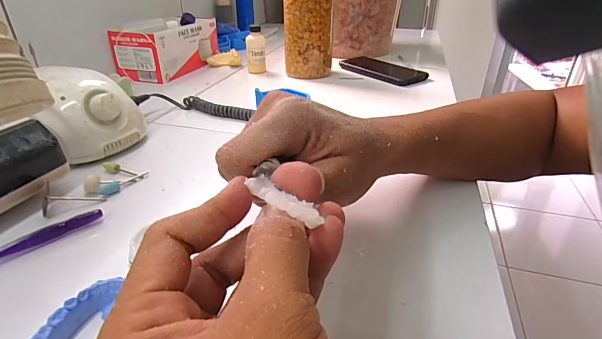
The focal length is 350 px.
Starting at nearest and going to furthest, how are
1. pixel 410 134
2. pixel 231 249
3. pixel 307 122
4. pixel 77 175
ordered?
pixel 231 249
pixel 307 122
pixel 410 134
pixel 77 175

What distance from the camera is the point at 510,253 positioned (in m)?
2.229

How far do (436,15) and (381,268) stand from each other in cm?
191.2

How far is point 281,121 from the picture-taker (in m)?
0.198

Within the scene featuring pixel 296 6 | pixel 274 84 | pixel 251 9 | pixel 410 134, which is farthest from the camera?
pixel 251 9

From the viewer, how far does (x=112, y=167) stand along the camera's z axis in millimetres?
353

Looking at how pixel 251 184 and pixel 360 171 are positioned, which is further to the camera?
pixel 360 171

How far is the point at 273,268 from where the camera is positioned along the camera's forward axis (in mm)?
117

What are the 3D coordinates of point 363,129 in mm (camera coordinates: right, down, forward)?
(41, -26, 231)

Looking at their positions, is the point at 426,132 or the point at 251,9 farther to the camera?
the point at 251,9

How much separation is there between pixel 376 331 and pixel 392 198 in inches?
5.51

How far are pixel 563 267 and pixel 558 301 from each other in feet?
1.688

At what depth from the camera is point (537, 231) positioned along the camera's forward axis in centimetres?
221.1

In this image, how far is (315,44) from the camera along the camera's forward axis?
0.613m

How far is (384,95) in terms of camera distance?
0.572m

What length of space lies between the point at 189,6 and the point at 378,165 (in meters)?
0.930

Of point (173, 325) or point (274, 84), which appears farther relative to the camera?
point (274, 84)

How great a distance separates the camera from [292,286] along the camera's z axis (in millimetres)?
112

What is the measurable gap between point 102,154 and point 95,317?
0.682 feet

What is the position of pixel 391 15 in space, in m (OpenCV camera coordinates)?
(0.194, -0.333, 0.761)

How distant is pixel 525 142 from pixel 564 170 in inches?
2.52

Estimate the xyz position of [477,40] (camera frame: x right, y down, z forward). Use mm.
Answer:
(860, -628, 1732)

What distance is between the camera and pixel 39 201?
29.6 centimetres
